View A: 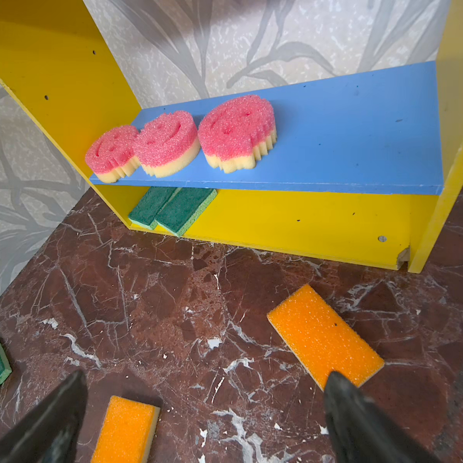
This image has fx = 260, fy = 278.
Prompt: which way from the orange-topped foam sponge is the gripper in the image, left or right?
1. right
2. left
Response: 2.

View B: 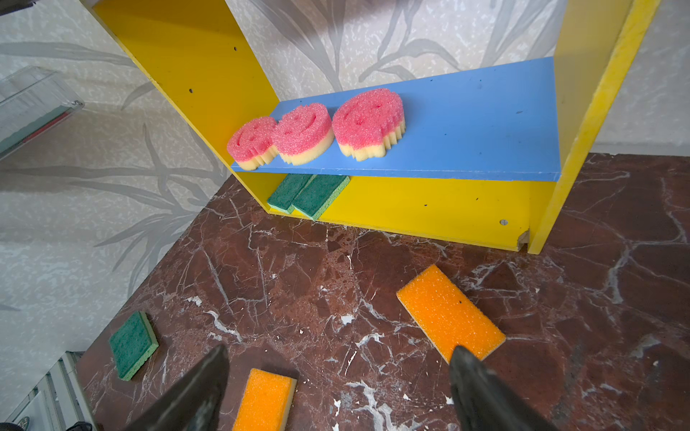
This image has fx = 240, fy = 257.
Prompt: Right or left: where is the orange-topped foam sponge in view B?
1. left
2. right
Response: 2.

